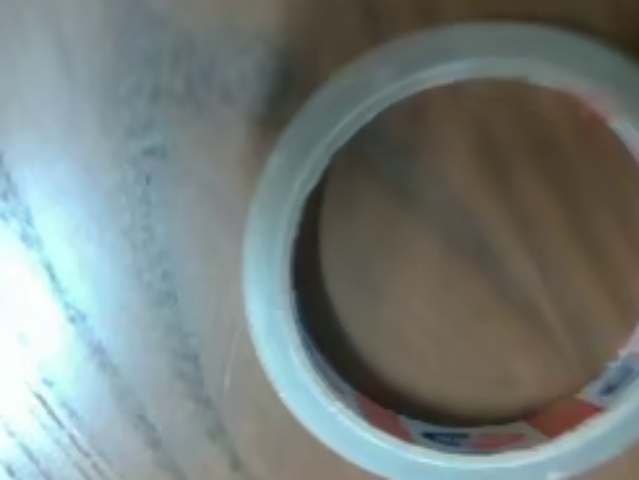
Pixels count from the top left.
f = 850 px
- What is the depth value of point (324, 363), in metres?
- The camera is 0.176 metres from point (324, 363).
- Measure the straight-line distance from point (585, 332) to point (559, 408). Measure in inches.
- 0.7 inches
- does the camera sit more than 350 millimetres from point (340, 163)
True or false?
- False.
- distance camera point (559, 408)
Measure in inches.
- About 7.1 inches from the camera.
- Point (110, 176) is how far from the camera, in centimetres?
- Point (110, 176) sits about 16.8 centimetres away.
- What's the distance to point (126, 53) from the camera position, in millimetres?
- Estimated at 161 millimetres.
